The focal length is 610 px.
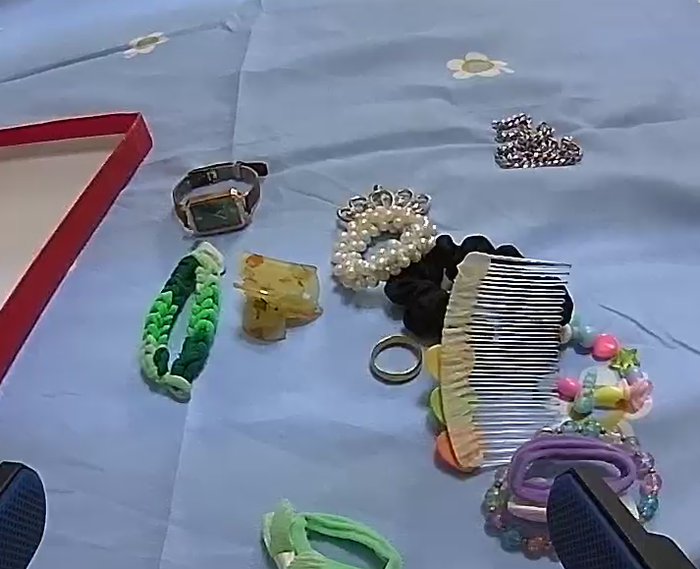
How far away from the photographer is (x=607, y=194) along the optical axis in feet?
1.053

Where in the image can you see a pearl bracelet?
[383,239]

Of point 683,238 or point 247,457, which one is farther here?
point 683,238

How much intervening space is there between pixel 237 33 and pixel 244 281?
1.117ft

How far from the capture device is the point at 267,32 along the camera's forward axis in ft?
1.695

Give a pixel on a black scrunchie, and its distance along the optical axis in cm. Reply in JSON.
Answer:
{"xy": [427, 283], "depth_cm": 28.0}

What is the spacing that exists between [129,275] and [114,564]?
0.572 ft

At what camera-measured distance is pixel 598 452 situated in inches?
8.20

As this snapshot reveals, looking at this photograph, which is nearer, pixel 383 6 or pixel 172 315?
pixel 172 315

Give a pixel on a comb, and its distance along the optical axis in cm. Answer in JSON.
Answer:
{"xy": [506, 367], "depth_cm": 24.2}

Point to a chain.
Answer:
(537, 142)

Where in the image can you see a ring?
(395,359)

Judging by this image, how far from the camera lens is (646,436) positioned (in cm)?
21.8

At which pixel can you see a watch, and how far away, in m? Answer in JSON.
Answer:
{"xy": [216, 197], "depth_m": 0.345}

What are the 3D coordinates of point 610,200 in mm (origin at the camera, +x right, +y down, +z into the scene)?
(147, -47, 318)

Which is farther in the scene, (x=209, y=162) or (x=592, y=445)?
(x=209, y=162)

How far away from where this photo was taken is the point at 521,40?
45.9cm

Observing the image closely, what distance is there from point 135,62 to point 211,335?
36.6cm

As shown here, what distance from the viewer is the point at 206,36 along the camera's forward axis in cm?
53.7

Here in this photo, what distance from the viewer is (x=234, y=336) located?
0.291 meters

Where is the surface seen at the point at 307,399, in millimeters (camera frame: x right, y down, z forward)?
(-18, 50, 260)

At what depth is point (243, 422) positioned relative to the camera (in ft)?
0.837

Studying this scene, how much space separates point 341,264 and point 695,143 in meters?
0.254
